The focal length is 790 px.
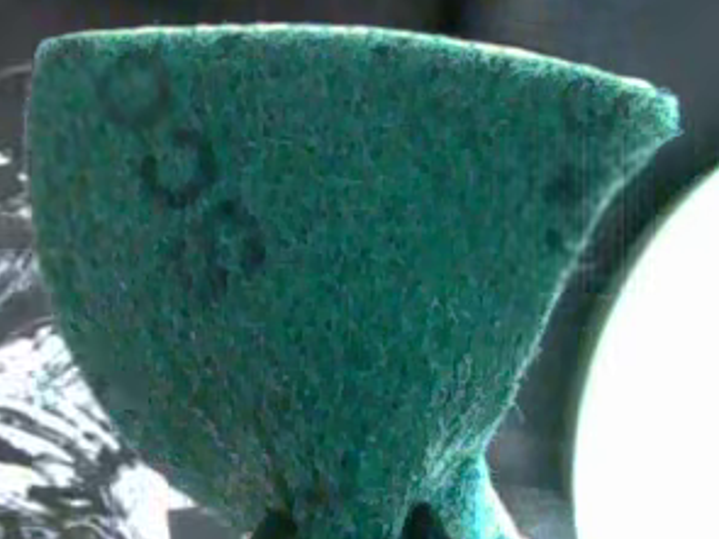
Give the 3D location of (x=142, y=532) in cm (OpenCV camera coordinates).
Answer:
(-5.4, 6.5, 19.5)

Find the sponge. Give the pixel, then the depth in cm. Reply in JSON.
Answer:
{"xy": [322, 264], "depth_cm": 8.0}

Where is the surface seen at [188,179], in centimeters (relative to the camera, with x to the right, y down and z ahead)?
(-1.7, -0.9, 8.0)

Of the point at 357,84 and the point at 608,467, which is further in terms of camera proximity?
the point at 608,467

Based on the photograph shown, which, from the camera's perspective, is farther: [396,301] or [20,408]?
[20,408]

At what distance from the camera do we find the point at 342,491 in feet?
0.270

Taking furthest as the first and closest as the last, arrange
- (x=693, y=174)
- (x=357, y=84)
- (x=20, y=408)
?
(x=693, y=174)
(x=20, y=408)
(x=357, y=84)

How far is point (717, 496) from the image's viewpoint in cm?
24.4

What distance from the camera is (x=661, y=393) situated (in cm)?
23.3

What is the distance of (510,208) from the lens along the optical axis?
8.2 cm

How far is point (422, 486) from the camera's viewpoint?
0.086 meters

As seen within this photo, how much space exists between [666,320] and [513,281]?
0.535 feet

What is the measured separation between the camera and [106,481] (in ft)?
0.625

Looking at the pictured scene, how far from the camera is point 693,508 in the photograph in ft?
0.794

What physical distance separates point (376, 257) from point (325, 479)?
24 mm

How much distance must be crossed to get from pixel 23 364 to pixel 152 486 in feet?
0.141

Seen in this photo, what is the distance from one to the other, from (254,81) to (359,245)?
19 mm

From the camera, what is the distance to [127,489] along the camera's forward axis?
0.192m
